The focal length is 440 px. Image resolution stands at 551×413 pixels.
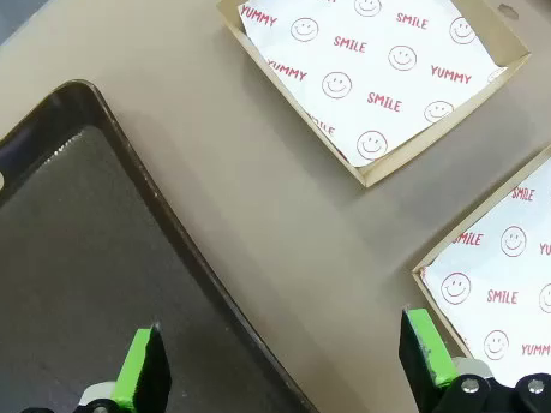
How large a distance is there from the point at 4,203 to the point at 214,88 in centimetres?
17.7

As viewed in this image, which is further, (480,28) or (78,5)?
(78,5)

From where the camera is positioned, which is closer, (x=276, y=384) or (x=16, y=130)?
(x=276, y=384)

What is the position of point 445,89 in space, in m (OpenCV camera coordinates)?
(0.103, -0.070, 0.242)

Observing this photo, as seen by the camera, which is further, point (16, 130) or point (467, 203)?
point (16, 130)

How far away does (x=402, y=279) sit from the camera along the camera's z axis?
0.232 metres

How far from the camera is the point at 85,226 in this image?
0.262 metres

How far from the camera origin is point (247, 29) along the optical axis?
0.865 feet

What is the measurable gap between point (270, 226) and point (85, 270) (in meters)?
0.123

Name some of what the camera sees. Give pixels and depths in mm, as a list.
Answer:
- shallow cardboard carton [544,276]: 220 mm
- brown tray [33,288]: 263 mm
- bare bench [214,180]: 254 mm

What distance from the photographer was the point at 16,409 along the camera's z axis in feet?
0.835

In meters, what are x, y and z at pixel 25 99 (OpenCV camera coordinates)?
(-0.190, -0.078, 0.284)

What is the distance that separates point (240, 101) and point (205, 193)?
6.0 cm

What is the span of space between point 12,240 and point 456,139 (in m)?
0.303

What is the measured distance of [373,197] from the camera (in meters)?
0.240

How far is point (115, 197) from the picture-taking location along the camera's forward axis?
0.857ft

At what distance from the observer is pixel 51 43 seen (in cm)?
28.7

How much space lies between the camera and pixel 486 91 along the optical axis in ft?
0.751
